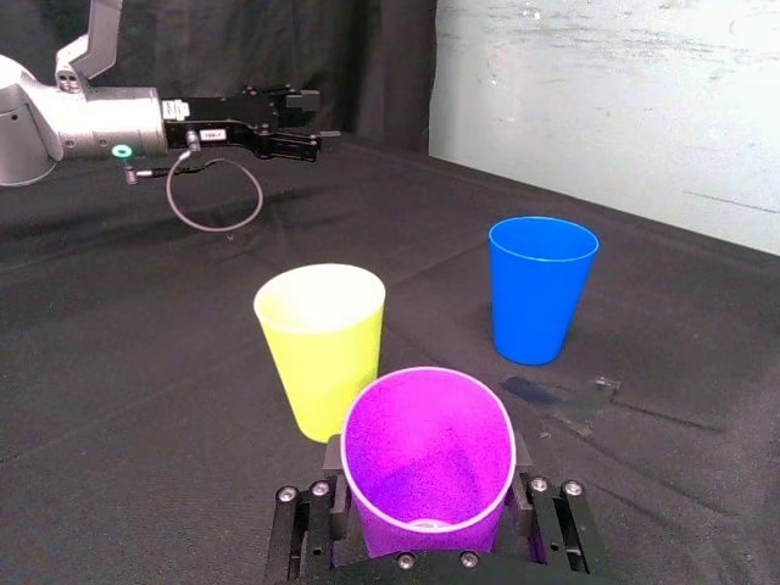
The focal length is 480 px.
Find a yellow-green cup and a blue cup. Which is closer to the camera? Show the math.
Yellow-green cup: at (318, 311), depth ≈ 26.5 cm
Blue cup: at (521, 243), depth ≈ 32.1 cm
Comparison: 26.5 < 32.1
Closer: yellow-green cup
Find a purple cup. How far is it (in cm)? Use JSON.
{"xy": [429, 456], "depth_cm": 18.8}
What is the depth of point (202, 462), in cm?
25.1
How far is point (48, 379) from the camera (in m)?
0.311
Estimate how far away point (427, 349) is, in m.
0.330
